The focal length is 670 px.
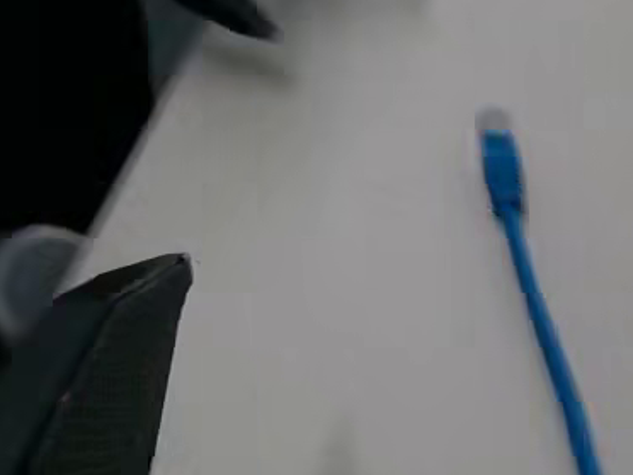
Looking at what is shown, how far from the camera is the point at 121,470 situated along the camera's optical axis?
76 mm

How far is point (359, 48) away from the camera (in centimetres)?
26.8

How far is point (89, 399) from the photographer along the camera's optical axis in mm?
68

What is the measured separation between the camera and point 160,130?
0.847 ft

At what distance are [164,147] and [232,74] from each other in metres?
0.044

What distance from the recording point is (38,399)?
0.064 meters

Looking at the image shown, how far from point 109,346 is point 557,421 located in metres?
0.122

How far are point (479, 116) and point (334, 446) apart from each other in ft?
0.412

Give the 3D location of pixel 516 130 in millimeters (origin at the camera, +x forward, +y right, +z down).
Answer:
(224, 68, -36)

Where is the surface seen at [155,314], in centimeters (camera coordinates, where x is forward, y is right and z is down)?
(8.8, -2.0, 1.0)

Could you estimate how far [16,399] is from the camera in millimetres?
65

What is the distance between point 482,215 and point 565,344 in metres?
0.050

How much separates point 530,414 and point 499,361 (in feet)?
0.052

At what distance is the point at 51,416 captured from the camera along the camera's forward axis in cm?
6.2

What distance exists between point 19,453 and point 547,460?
12.8 centimetres

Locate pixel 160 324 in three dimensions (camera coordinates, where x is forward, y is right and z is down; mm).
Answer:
(91, -20, 11)

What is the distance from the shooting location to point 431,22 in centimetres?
27.3

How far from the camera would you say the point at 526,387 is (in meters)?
0.166
